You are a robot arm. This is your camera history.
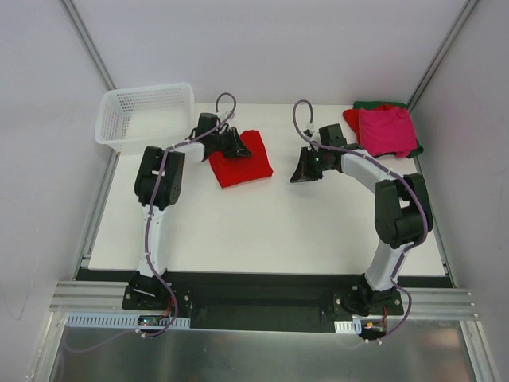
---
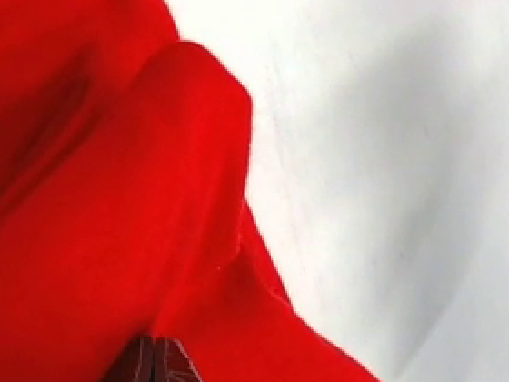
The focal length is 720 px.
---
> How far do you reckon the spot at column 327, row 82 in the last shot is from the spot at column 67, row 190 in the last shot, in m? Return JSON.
{"value_m": 0.133}
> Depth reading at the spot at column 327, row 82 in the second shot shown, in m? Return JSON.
{"value_m": 0.239}
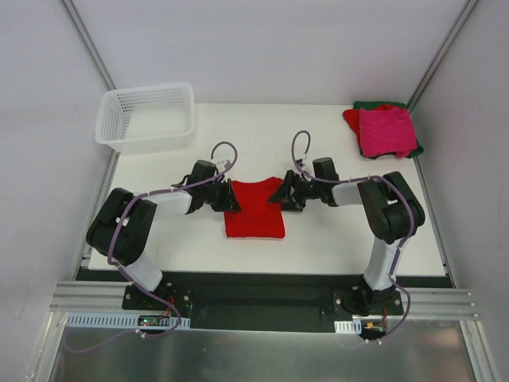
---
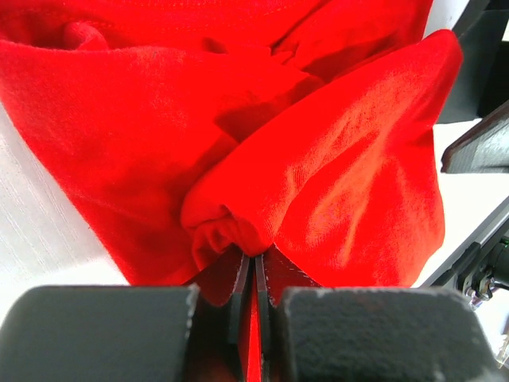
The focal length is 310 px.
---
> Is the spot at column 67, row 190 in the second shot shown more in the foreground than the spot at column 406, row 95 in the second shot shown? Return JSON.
{"value": true}
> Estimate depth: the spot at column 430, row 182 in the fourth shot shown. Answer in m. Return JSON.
{"value_m": 0.192}
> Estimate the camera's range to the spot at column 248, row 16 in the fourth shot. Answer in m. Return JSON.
{"value_m": 0.126}
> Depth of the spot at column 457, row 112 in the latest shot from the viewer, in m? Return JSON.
{"value_m": 0.208}
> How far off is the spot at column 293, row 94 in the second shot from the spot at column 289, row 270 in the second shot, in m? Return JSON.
{"value_m": 0.054}
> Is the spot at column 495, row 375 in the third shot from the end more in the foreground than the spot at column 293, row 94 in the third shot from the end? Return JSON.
{"value": false}
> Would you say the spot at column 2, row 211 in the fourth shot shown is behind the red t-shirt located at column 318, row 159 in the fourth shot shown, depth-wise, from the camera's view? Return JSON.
{"value": false}
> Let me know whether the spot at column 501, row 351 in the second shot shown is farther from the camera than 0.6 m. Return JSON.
{"value": false}
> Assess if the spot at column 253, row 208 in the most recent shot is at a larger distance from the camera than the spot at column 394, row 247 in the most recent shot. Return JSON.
{"value": false}
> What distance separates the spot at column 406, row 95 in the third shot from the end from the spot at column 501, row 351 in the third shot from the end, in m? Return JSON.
{"value_m": 0.185}
